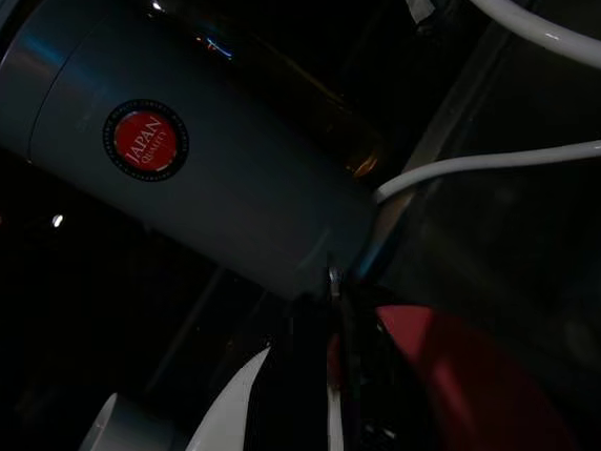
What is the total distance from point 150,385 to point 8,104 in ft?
0.996

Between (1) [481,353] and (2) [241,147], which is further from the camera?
(2) [241,147]

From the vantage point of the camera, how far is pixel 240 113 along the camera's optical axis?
0.280 m

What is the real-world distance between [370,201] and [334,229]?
0.043 meters

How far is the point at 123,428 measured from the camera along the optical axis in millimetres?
339

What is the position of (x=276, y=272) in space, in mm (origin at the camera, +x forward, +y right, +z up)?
(310, -17, -34)

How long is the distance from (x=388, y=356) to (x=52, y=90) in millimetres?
244

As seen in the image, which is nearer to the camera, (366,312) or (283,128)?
(366,312)

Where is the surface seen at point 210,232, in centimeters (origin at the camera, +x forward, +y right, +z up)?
(28.7, -6.0, -0.5)

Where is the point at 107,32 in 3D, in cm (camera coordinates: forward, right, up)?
(24.6, -11.1, 11.2)

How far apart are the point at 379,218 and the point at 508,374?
0.240 metres

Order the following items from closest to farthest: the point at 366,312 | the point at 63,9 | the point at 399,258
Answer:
the point at 366,312
the point at 63,9
the point at 399,258

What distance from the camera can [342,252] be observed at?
0.313 m

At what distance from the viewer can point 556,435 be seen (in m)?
0.094

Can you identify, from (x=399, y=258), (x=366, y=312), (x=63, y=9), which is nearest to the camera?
(x=366, y=312)

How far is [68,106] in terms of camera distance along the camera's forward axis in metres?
0.242

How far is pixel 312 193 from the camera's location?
11.77 inches

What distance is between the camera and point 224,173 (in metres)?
0.273

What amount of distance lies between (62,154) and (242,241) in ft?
0.400

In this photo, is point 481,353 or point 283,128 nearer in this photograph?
point 481,353

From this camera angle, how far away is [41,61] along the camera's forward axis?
23.1cm

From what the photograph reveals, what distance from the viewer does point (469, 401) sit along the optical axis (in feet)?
0.319

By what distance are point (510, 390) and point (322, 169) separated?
224 millimetres
